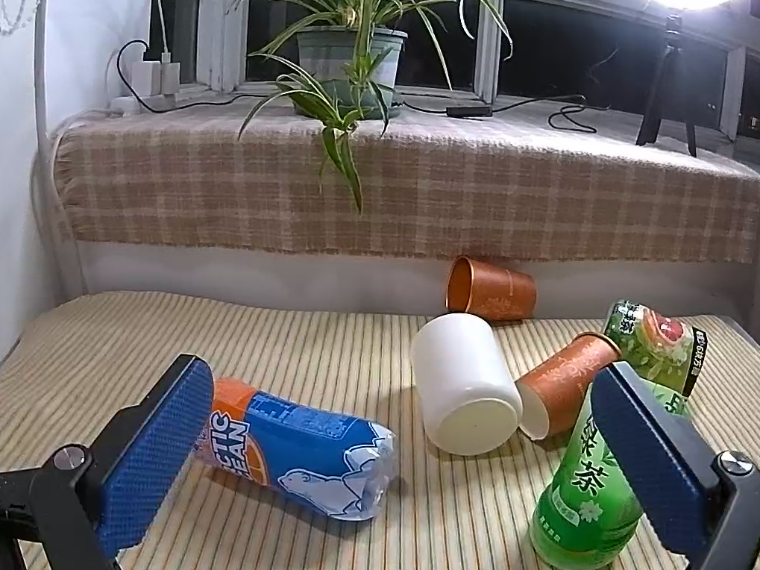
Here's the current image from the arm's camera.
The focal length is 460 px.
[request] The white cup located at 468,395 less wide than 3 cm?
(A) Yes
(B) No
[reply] (B) No
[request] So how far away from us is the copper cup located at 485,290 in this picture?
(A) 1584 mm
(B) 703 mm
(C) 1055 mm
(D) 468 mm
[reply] (D) 468 mm
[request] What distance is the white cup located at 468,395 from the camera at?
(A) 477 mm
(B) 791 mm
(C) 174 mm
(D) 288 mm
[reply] (D) 288 mm
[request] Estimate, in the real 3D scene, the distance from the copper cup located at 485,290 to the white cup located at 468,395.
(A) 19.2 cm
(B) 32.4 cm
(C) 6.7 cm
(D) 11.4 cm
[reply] (A) 19.2 cm
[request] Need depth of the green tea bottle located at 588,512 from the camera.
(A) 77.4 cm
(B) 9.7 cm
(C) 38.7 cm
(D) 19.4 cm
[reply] (D) 19.4 cm
